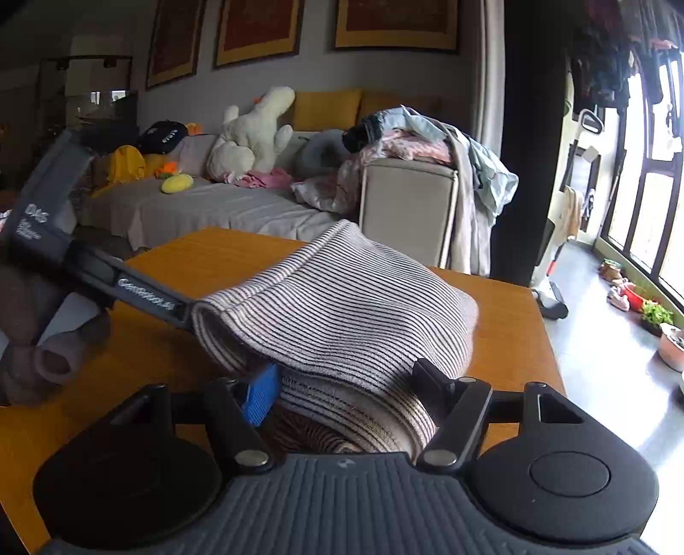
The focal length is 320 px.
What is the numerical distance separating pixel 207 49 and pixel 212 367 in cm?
245.4

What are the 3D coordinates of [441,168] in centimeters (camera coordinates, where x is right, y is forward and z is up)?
(24.3, 74.1, 30.9)

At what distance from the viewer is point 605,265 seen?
7.262 ft

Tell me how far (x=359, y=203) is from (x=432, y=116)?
81.5 cm

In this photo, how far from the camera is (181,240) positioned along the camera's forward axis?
508mm

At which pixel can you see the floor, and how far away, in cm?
(598,331), 135.7 cm

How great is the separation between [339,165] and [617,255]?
9.788ft

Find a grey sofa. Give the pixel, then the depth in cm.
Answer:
(205, 209), 108.7 cm

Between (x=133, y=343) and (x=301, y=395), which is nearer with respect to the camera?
(x=301, y=395)

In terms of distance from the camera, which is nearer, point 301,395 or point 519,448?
point 519,448

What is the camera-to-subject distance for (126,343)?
24.8cm

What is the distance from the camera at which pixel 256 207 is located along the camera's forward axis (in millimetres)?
1052

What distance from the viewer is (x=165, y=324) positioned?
0.933 ft

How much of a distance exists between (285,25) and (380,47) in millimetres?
646

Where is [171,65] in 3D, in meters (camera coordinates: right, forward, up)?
(-1.395, 1.793, 1.811)

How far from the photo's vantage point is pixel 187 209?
110.8cm

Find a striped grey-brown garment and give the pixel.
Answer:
[342, 299]

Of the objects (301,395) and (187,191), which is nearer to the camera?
(301,395)

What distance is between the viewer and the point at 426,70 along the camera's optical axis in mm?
1292

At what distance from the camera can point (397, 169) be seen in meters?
0.763

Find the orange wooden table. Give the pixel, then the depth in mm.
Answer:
(513, 333), 317 mm
